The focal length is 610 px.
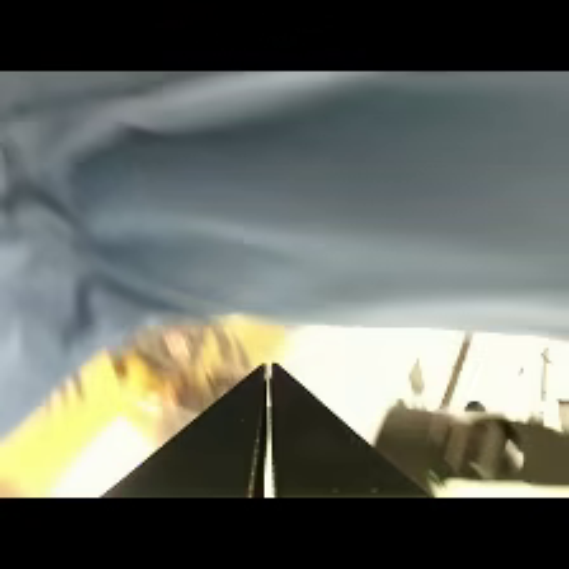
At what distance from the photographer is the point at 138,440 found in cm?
42.3

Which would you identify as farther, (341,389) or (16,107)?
(341,389)

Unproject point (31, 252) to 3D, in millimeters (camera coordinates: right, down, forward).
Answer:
(-128, -23, 334)

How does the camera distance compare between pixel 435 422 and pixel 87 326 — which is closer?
pixel 87 326

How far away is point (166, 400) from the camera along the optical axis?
445 mm

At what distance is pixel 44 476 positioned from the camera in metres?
0.36

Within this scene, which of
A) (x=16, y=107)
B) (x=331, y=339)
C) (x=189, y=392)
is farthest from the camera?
(x=331, y=339)

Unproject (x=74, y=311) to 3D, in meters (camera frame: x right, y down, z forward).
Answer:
(-0.112, 0.010, 0.360)

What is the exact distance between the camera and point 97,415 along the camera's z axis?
1.284 feet

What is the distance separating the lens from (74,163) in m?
0.34

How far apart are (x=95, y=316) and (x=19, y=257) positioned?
6.2 centimetres

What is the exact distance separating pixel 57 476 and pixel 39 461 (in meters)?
0.02

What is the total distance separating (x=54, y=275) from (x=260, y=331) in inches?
9.05

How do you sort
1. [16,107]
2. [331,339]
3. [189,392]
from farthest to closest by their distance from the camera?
[331,339]
[189,392]
[16,107]

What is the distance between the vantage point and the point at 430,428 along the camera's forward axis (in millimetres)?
671

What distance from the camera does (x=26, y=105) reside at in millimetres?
320

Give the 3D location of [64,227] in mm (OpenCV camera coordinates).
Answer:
(-114, -38, 348)

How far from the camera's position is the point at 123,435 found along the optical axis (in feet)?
1.35

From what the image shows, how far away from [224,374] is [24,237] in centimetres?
22.0

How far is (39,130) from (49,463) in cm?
19.2

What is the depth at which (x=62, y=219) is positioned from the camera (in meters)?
0.35

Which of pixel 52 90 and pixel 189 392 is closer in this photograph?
pixel 52 90

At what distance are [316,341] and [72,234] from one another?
33.1 cm
